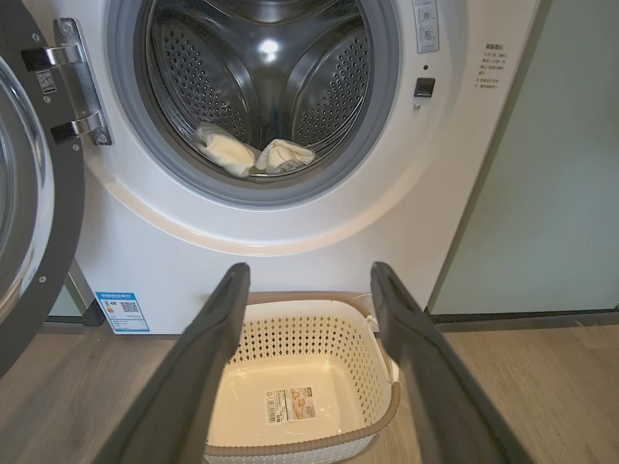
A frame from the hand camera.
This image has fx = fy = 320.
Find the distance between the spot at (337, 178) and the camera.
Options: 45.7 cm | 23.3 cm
45.7 cm
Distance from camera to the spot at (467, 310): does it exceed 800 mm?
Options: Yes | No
No
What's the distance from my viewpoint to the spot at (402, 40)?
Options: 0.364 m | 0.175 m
0.364 m
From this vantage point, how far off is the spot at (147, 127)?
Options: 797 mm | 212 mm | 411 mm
411 mm
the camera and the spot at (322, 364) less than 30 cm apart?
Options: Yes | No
No
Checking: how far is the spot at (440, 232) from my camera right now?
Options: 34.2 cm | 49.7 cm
49.7 cm
